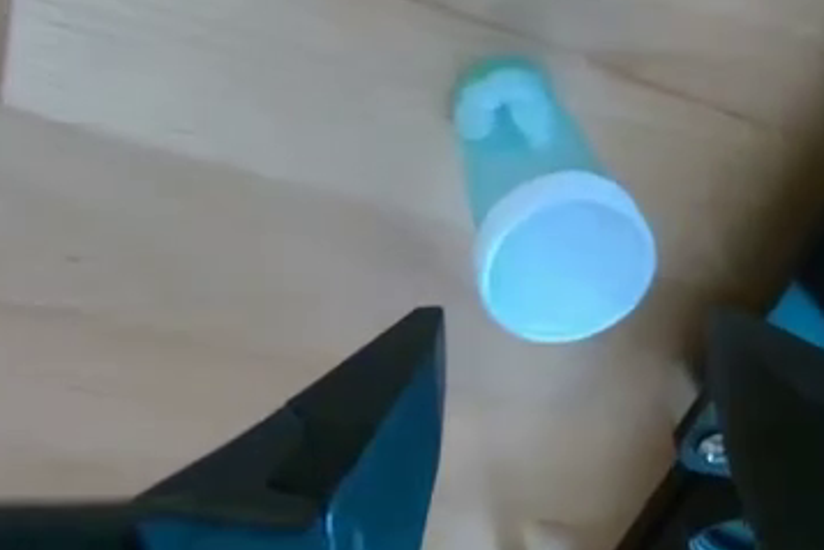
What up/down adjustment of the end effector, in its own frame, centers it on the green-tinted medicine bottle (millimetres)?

up by 16 mm

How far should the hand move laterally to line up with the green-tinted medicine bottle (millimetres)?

left by 7 mm

